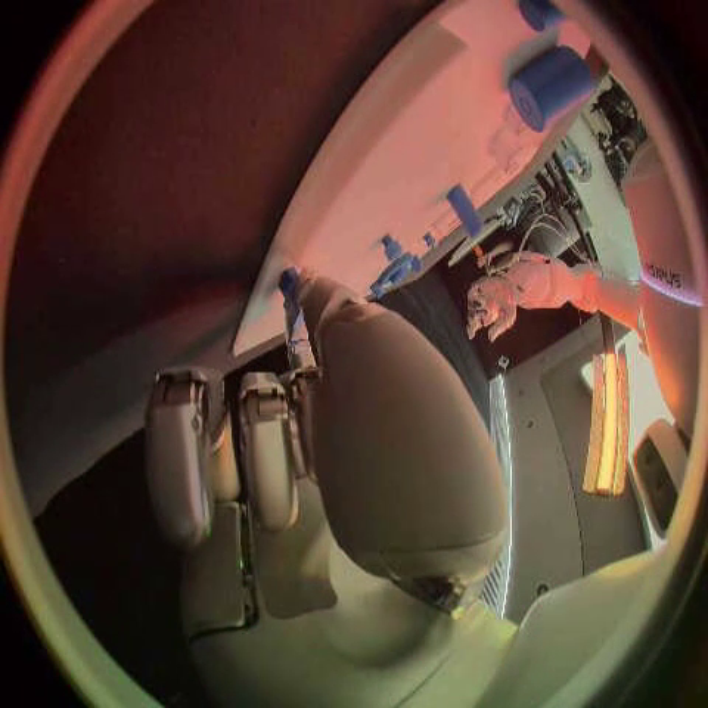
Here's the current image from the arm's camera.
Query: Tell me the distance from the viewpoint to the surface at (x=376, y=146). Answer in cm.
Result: 5.9 cm, roughly.
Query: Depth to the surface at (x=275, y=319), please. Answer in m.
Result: Approximately 0.175 m.
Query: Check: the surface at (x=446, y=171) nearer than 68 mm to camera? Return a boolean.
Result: false
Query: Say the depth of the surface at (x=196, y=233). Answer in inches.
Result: It's 2.5 in away.
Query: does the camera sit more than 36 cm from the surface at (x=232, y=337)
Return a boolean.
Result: false
